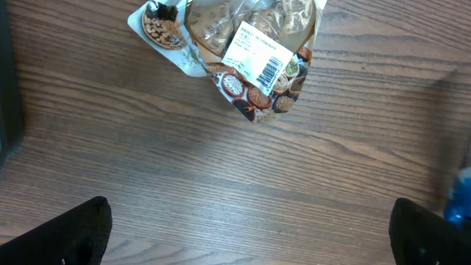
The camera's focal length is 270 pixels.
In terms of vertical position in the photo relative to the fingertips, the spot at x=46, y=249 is further down.
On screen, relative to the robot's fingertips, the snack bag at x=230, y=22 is higher.
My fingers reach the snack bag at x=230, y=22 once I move 0.5 inches to the left, 1.9 inches up and 5.5 inches forward.
